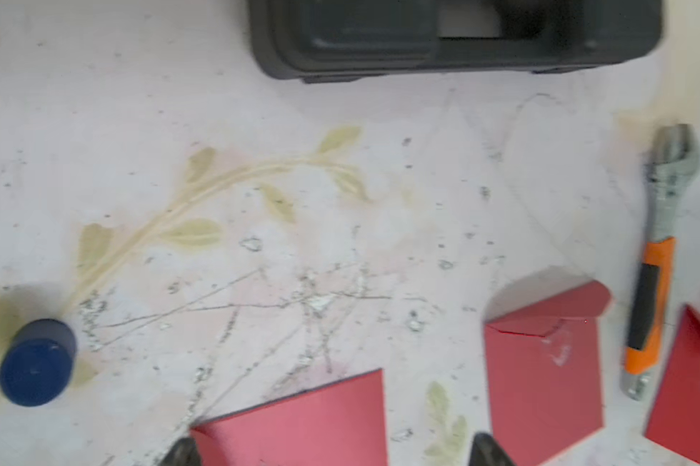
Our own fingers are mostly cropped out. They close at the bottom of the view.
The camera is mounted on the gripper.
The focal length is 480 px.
**Question:** whats the distance gripper tips -> the navy cap at (37, 362)
**Answer:** Something like 14.1 centimeters.

**Question:** What lateral offset separates the orange-and-black handle at (656, 270) from the gripper's fingertips?
**Answer:** 24.4 centimeters right to line up with the orange-and-black handle at (656, 270).

**Question:** hmm, the orange-and-black-handled adjustable wrench at (675, 158)... left of my hand or right?
**Answer:** For the orange-and-black-handled adjustable wrench at (675, 158), it's right.

